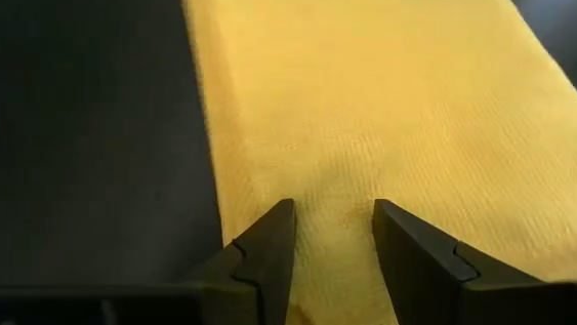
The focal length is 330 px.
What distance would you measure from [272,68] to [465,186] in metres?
0.083

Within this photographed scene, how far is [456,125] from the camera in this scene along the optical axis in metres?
0.122

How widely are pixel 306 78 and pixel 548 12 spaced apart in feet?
0.531

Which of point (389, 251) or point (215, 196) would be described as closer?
point (389, 251)

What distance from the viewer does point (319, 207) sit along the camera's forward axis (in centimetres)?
10.7

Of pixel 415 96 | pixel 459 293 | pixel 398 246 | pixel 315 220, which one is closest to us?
pixel 459 293

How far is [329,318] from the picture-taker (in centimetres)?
9.5

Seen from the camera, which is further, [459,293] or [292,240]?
[292,240]

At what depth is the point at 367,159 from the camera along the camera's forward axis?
115 millimetres

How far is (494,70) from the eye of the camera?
0.132 meters

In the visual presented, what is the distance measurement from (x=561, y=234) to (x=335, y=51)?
0.103 m

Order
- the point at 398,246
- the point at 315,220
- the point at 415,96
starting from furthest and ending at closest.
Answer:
the point at 415,96
the point at 315,220
the point at 398,246

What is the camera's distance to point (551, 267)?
103 millimetres

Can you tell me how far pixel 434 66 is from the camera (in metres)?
0.132

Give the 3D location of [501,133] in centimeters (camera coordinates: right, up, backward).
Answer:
(8.0, 1.1, -12.0)

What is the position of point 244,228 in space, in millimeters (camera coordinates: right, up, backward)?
(-14, -21, -105)

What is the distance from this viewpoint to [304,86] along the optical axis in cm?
12.5

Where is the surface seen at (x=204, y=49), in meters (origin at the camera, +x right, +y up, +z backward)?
(-0.033, 0.044, -0.131)

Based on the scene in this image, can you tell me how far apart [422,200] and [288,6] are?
0.312ft

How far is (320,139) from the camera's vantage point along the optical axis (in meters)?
0.117

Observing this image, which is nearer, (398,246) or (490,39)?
(398,246)

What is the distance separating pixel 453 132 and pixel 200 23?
0.355ft

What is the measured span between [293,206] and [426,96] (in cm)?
7.0
